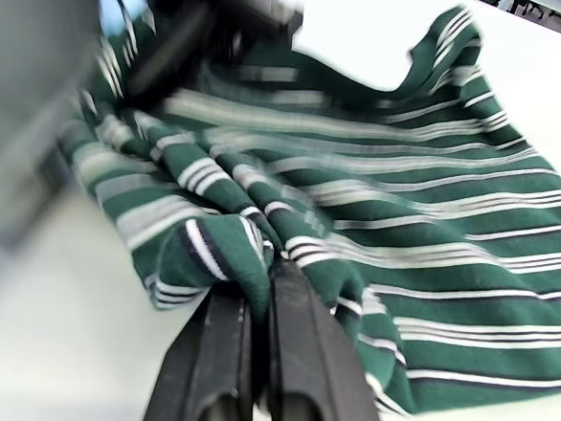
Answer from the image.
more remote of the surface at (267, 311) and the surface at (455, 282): The surface at (455, 282)
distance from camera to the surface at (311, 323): 62mm
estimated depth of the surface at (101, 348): 126mm
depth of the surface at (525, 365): 131mm
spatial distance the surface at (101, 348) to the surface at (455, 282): 174mm
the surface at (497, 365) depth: 130mm
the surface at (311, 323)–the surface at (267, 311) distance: 11mm
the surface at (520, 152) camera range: 241mm
